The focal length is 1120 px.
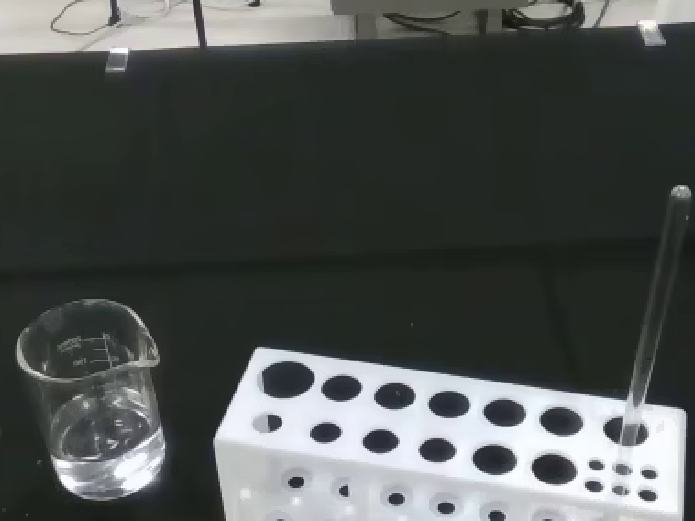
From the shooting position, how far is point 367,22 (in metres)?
2.654

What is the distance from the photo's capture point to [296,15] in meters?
2.866

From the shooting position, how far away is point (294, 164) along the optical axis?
0.911m

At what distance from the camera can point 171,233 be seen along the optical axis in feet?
2.762

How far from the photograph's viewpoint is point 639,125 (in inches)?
36.89

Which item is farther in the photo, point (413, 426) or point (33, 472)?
point (33, 472)

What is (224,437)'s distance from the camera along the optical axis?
559mm

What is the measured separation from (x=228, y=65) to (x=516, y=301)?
415 millimetres

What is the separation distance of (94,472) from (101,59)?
0.542 m

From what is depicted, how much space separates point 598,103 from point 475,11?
169.3 cm

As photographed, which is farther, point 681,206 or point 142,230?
point 142,230

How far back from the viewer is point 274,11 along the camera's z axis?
9.478ft

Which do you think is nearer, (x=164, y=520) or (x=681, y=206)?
(x=681, y=206)

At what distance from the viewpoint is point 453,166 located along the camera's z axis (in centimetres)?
90.0

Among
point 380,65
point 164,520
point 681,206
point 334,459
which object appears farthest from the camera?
point 380,65

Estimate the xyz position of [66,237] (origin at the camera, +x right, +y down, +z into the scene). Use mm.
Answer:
(-210, -17, 845)

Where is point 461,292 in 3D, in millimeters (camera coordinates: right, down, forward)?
(79, 22, 775)

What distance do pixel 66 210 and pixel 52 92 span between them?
0.189 meters

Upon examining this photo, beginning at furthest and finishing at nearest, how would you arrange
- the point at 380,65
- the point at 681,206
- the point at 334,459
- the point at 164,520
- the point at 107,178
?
1. the point at 380,65
2. the point at 107,178
3. the point at 164,520
4. the point at 334,459
5. the point at 681,206

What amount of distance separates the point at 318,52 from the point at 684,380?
509 millimetres

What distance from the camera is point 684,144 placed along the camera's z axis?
912 millimetres

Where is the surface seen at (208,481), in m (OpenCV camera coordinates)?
(-0.081, 0.129, 0.650)

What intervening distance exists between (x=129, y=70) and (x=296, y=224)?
0.965 feet
